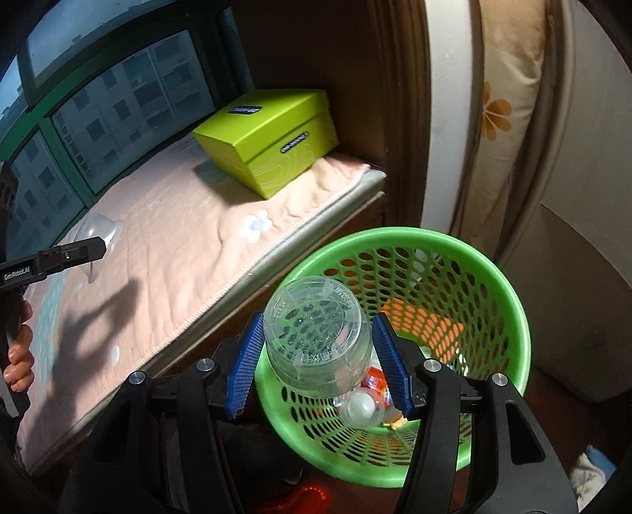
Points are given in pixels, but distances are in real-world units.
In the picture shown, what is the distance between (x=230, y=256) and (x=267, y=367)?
0.118 meters

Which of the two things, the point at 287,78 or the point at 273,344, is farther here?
the point at 287,78

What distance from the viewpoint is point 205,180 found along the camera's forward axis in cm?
38.3

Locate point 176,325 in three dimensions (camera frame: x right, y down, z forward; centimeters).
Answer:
(-13.7, 6.8, 20.1)

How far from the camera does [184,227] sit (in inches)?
11.93

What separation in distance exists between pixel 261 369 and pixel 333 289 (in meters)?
0.129

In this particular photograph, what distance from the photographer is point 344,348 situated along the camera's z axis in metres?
0.109

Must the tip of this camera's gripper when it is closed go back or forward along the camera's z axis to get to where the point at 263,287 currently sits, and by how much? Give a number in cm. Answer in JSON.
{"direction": "forward", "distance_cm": 12.5}

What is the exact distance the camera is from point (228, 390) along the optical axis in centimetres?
6.6

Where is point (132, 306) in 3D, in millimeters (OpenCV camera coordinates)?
(-227, 62, 230)

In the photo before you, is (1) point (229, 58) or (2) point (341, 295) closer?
(2) point (341, 295)

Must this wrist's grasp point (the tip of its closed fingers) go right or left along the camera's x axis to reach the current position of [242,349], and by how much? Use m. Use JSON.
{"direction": "left", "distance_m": 0.031}

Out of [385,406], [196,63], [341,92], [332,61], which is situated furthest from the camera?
[196,63]

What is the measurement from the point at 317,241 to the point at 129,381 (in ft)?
0.780

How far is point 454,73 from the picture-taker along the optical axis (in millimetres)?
285

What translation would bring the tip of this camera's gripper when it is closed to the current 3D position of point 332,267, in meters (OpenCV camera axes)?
(0.016, -0.023, 0.157)

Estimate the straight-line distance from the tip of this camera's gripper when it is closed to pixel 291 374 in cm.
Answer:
3.2

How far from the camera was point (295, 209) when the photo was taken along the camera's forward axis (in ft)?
0.885

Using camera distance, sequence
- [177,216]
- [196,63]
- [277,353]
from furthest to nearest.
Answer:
1. [196,63]
2. [177,216]
3. [277,353]

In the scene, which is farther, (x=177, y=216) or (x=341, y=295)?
(x=177, y=216)

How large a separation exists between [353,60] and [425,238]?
0.718ft

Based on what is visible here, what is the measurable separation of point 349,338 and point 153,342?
0.202 meters

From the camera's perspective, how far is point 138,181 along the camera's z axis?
51.4cm

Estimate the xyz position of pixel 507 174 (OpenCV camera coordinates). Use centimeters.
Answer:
(43.1, -18.4, 40.8)

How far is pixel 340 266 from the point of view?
292mm

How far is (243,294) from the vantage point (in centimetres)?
23.6

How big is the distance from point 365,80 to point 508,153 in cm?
37.9
